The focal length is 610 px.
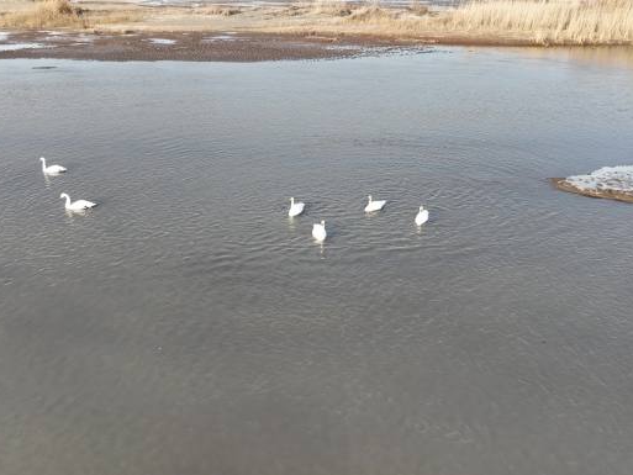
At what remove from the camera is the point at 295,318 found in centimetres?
1213

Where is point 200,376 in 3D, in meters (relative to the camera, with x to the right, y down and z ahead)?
(-2.01, 2.42, 10.52)

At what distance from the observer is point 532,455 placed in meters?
9.04

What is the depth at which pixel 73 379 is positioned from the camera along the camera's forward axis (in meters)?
10.4

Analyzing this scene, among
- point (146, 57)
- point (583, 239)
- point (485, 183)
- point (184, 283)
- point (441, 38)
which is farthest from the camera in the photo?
point (441, 38)

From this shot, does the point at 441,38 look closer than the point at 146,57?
No

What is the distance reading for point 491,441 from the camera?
929 centimetres

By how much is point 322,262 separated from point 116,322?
479 centimetres

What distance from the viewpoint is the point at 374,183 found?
62.6ft

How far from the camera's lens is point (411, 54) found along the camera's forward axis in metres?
45.5

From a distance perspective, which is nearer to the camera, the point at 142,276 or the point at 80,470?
the point at 80,470

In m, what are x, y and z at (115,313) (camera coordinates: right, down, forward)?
(-4.06, 1.54, 12.23)

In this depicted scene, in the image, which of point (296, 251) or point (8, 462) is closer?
point (8, 462)

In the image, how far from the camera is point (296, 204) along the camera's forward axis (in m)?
16.6

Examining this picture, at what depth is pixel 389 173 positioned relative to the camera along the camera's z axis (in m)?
20.0

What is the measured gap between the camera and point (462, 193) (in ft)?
60.3

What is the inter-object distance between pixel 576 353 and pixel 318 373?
4822 millimetres

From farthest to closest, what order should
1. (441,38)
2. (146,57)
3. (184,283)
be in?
(441,38), (146,57), (184,283)

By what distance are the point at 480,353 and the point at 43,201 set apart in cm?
1279

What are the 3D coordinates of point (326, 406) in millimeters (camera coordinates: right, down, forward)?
(160, 2753, 9909)

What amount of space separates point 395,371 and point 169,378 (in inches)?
155

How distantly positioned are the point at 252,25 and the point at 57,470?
5937 centimetres

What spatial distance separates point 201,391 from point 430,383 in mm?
3893
